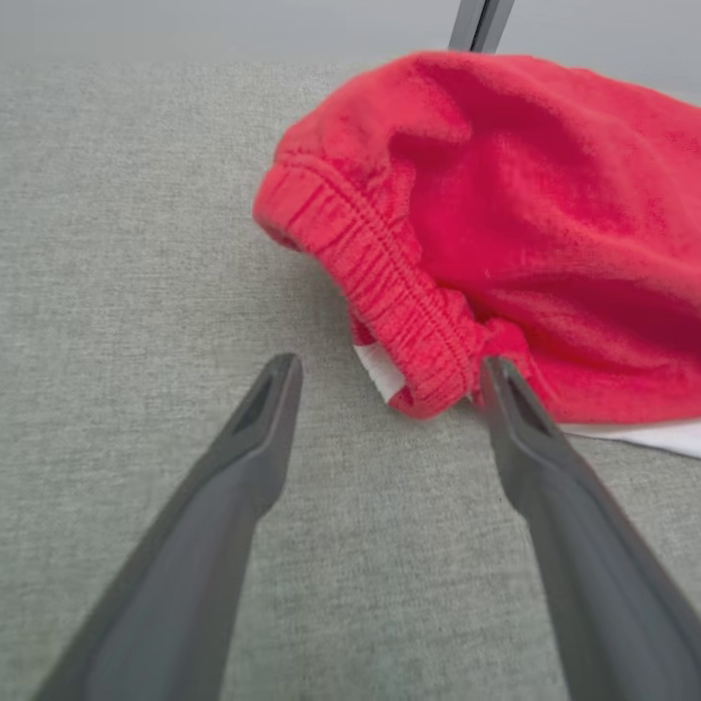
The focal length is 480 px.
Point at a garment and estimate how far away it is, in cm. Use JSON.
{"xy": [557, 222], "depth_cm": 12.7}
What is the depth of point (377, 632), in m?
0.116
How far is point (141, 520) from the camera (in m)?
0.118
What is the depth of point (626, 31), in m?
0.587
